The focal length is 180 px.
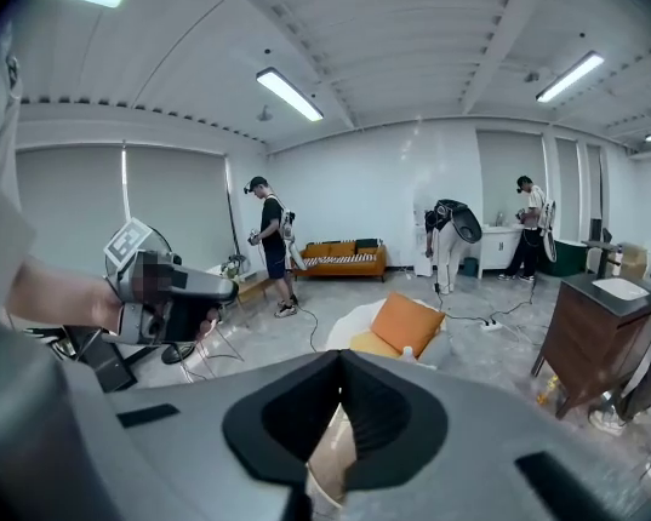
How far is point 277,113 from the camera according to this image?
8.172 ft

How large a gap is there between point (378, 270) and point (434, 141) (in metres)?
2.491

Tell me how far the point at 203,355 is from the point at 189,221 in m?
2.049

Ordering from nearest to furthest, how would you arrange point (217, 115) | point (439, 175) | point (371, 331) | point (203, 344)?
point (371, 331)
point (203, 344)
point (217, 115)
point (439, 175)

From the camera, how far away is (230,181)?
3171mm

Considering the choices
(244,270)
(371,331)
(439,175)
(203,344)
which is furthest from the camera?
(244,270)

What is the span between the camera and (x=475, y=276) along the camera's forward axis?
2485 millimetres

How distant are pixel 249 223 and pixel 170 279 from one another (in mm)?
3597

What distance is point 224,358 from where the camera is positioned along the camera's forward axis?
1665mm

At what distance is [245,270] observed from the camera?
336.9 centimetres

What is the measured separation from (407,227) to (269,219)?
238.9 cm

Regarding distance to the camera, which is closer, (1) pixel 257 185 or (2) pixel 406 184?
(1) pixel 257 185

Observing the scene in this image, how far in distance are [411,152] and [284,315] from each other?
3376 mm

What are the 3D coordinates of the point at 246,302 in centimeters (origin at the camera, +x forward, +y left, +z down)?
(299.4, 136.0, 71.3)

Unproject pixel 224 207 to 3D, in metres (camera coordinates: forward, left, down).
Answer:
(3.210, 1.920, -1.001)

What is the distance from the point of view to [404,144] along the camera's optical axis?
2.755m

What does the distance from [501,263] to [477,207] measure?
103.7 cm

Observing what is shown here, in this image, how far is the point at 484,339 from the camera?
1.242 meters

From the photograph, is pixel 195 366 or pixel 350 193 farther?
pixel 350 193

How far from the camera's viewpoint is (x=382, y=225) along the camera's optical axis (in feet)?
10.867

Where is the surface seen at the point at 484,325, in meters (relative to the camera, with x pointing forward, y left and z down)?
(1.401, -1.586, 0.654)

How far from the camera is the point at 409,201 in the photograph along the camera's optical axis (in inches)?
117.88
